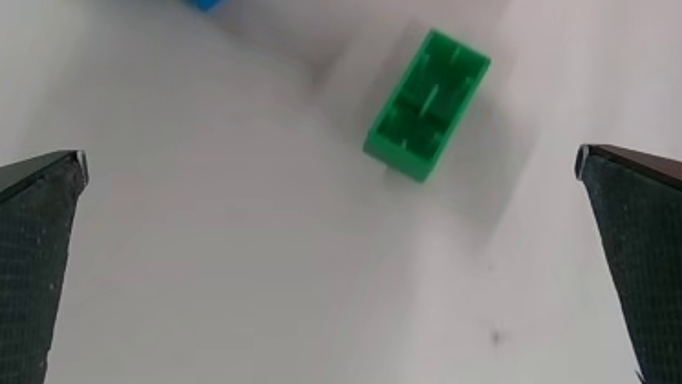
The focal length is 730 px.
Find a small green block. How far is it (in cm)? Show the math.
Position in the image: (415, 123)
Edge pixels: (392, 167), (459, 44)
Apparent span = √((459 - 392)² + (167 - 44)²) = 140 px
Physical span ≈ 3.2 cm
Depth = focal length × physical span / apparent span = 730 × 3.2 / 140 = 16.7 cm
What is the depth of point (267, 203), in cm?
16.3
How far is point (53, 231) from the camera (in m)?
0.089
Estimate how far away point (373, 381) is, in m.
0.148
